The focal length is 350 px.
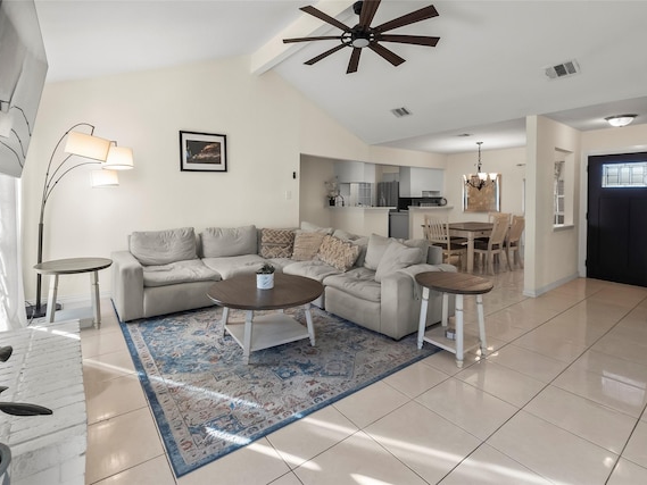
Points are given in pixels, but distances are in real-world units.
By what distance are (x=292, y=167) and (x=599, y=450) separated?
4.90 m

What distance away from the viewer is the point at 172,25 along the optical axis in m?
3.39

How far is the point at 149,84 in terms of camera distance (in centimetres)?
440

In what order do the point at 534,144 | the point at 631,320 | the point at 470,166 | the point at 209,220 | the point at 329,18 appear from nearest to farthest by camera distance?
the point at 329,18
the point at 631,320
the point at 534,144
the point at 209,220
the point at 470,166

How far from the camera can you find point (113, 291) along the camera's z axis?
4.04 metres

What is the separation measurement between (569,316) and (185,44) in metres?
5.03

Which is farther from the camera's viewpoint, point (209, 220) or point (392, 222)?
point (392, 222)

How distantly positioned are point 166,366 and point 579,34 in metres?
4.22

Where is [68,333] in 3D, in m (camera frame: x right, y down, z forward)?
(-1.64, 0.59, 2.36)

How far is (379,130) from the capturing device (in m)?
5.93

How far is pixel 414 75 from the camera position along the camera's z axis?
4239 mm

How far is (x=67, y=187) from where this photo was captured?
158 inches

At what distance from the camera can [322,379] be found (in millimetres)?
2364

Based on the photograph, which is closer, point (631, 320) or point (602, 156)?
point (631, 320)

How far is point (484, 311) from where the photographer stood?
3.77 metres

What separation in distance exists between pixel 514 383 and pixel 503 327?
1.10 m

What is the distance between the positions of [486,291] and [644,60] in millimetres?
2586

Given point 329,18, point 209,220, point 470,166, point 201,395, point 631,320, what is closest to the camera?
point 201,395

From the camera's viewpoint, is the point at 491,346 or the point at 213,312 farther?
the point at 213,312

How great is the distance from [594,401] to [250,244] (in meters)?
3.99

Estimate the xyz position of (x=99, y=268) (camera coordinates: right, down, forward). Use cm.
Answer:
(-203, 24, 330)

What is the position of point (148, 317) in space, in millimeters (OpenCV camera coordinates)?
(-1729, 743, 3584)

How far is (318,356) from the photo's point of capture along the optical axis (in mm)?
2715
